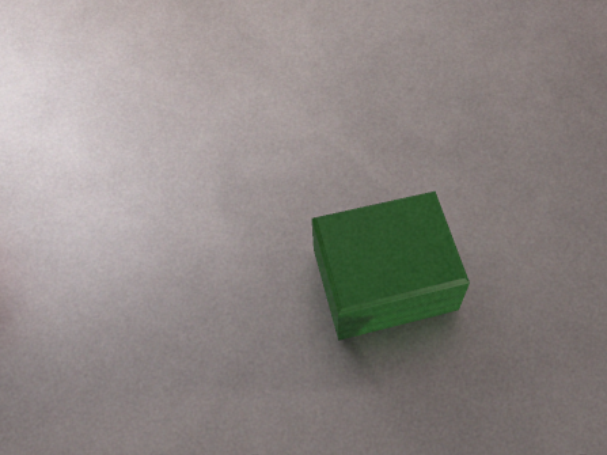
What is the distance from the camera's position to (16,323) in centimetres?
18.9

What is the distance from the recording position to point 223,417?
6.85 inches

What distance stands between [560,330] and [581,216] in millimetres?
37

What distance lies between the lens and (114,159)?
213 millimetres

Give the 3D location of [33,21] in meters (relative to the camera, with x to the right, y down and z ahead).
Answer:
(-0.088, -0.067, 0.241)

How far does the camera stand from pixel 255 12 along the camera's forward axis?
24.0cm

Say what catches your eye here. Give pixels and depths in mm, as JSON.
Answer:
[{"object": "block", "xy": [389, 264], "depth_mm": 170}]

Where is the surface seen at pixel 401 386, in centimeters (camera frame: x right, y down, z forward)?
(2.5, 4.1, 17.5)

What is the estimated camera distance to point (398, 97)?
220mm

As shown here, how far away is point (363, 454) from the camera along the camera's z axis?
0.168 metres

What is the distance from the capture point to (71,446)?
0.567 feet

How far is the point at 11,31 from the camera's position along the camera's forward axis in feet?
0.782
